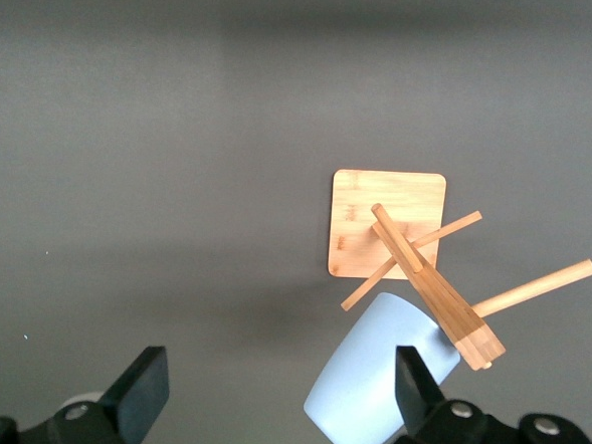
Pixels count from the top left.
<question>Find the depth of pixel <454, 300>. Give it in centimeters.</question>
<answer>28.3 centimetres</answer>
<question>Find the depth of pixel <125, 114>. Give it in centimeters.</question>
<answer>55.4 centimetres</answer>
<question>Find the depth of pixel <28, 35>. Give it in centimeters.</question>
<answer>53.4 centimetres</answer>
